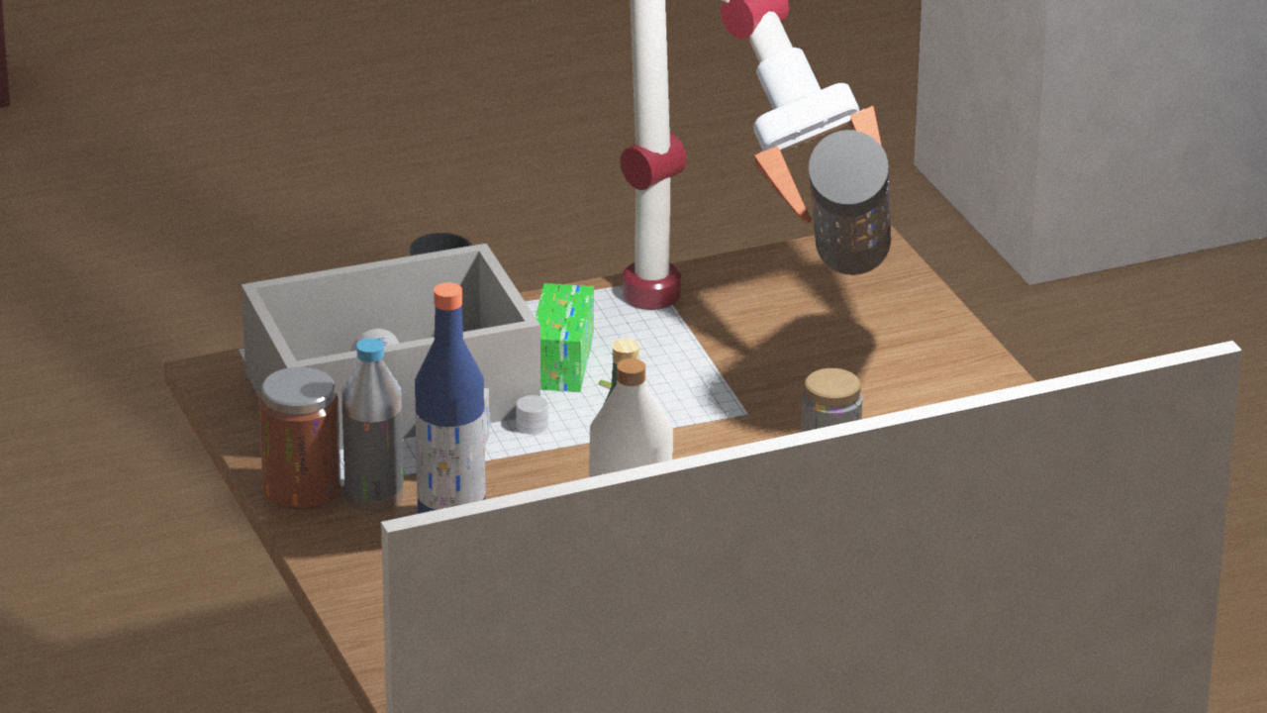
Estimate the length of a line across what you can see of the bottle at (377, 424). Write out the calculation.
Actual size: about 6.5 cm
Endpoints: (342, 426), (400, 424)
Size in the image = sqrt((400 - 342)^2 + (426 - 424)^2) = 58 px
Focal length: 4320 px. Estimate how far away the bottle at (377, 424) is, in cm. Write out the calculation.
Distance from the camera = focal length * actual size / size in the image = 4320 * 6.5 / 58 = 484.1 cm
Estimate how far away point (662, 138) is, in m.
5.12
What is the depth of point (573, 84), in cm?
744.3
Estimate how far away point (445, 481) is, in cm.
475.1
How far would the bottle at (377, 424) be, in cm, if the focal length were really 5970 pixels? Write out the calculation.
Distance from the camera = focal length * actual size / size in the image = 5970 * 6.5 / 58 = 669.1 cm
